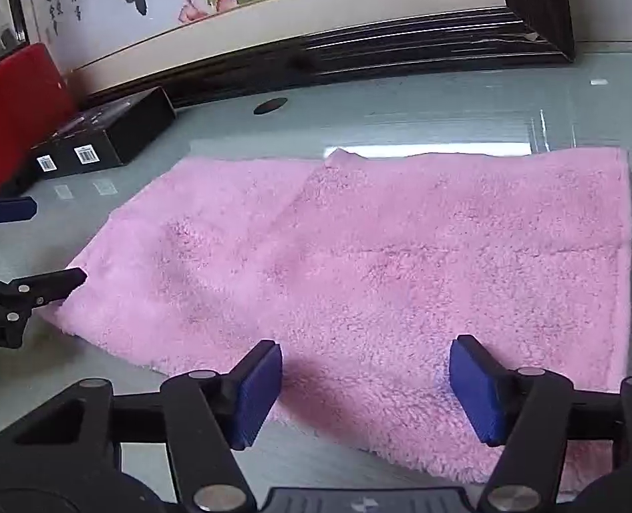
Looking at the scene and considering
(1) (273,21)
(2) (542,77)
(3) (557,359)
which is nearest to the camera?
(3) (557,359)

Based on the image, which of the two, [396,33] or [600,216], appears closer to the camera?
[600,216]

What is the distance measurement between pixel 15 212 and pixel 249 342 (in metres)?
0.255

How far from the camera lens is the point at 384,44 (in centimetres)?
40.0

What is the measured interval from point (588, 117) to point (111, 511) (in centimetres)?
31.4

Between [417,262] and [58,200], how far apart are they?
444 millimetres

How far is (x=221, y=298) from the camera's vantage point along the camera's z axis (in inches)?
9.05

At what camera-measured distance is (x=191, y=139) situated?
47.0 cm

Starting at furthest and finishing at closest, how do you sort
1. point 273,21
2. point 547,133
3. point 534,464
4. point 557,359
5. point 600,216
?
point 273,21 → point 547,133 → point 600,216 → point 557,359 → point 534,464

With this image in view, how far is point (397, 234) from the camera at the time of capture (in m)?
0.217

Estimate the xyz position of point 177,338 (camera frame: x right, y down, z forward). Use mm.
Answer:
(-64, 37, 219)

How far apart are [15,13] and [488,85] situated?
818mm

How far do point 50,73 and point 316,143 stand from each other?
475 mm

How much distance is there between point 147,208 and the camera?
0.331 m

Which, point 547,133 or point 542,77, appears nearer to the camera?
point 547,133

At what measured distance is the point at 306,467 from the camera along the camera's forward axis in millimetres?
163

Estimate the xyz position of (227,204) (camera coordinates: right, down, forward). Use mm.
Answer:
(-53, -31, 293)

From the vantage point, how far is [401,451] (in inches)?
5.70

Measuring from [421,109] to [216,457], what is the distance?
0.327m

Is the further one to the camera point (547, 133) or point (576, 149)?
point (547, 133)

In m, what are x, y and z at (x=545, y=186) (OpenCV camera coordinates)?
(0.103, -0.032, 0.205)

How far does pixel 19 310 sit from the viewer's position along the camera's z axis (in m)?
0.251

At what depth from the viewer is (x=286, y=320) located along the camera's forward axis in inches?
8.01
